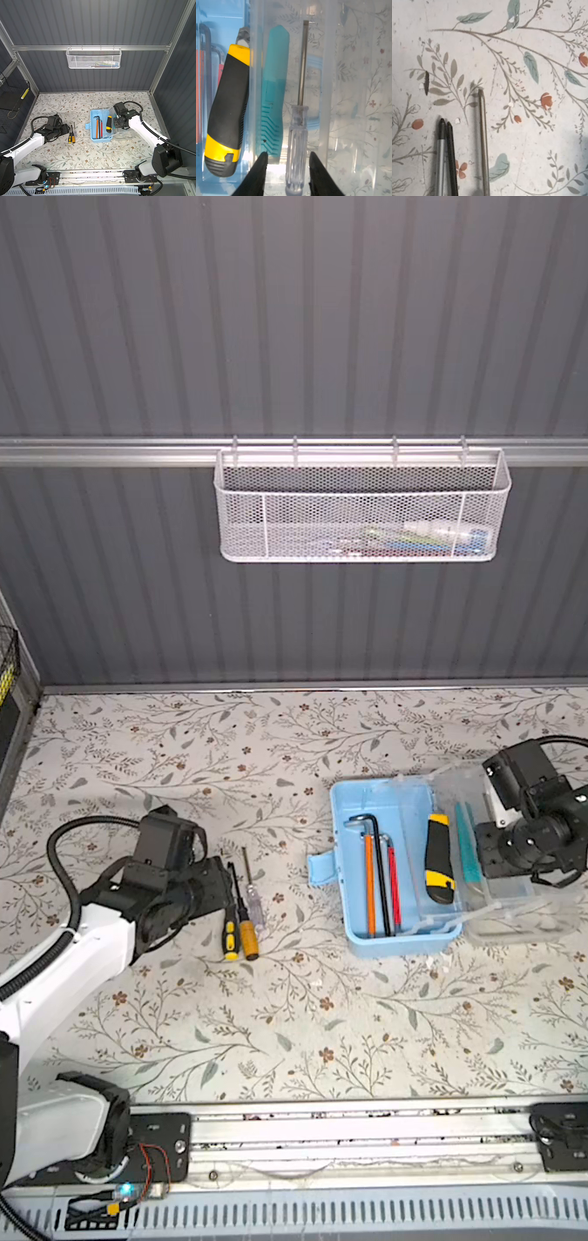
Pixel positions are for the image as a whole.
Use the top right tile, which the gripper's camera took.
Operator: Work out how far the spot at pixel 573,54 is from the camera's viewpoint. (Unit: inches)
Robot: ~9.5 inches
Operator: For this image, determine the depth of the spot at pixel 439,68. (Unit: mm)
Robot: ~173 millimeters
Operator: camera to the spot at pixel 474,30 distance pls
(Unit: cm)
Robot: ~19.4 centimeters
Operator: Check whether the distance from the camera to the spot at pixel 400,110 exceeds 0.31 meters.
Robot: no
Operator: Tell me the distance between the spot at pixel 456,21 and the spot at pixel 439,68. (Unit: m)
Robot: ~0.034 meters
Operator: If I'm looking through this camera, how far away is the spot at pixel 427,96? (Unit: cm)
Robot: ~16.5 centimeters
